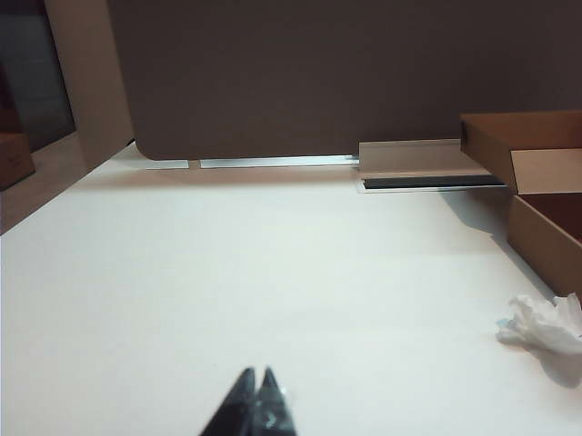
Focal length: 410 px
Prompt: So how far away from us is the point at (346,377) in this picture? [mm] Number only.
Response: 321

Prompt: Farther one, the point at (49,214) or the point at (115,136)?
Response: point at (115,136)

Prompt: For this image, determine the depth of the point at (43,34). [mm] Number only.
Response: 2324

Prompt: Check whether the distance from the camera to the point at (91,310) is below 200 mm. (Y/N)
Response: N.

